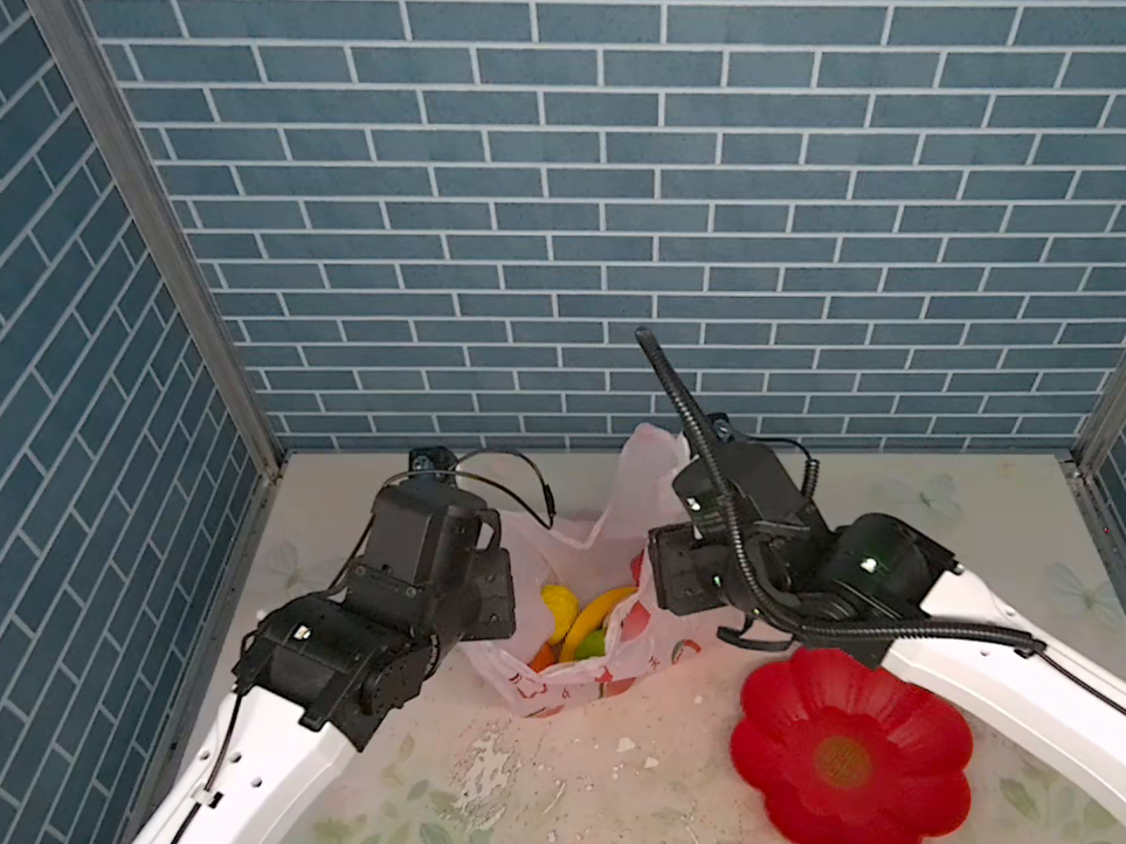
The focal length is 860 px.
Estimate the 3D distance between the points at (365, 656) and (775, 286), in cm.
76.3
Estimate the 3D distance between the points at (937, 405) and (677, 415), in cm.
81.4
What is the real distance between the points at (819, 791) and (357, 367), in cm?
80.2
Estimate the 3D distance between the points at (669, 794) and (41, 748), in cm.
60.2
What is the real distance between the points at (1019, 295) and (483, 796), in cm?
87.2
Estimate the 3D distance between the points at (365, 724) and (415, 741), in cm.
49.1
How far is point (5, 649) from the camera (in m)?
0.747
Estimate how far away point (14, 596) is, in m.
0.767
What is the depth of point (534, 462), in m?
0.641
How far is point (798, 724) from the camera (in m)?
0.968
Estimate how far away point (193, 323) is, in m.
1.068
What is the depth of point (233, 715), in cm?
44.4
